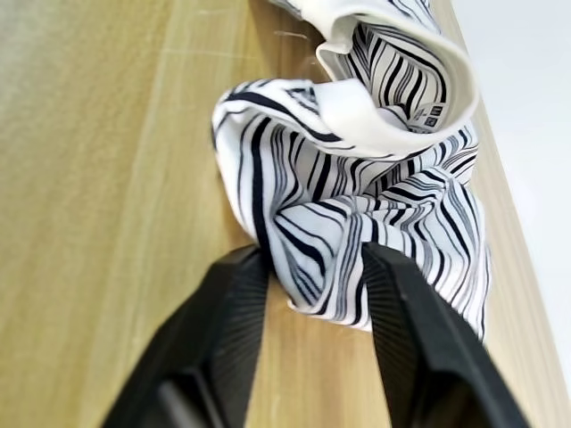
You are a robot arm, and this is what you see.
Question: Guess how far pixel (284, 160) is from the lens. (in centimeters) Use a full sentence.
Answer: Pixel (284, 160) appears at a camera distance of 11 centimeters.

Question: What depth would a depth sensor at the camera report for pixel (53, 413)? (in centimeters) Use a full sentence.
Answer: Along the camera's viewing axis, pixel (53, 413) is 7 centimeters out.

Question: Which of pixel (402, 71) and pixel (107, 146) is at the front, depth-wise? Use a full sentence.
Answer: When pixel (402, 71) and pixel (107, 146) are compared by distance to the camera, the closer is pixel (107, 146).

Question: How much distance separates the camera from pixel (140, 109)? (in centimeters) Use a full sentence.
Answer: From the lens, pixel (140, 109) is about 10 centimeters away.

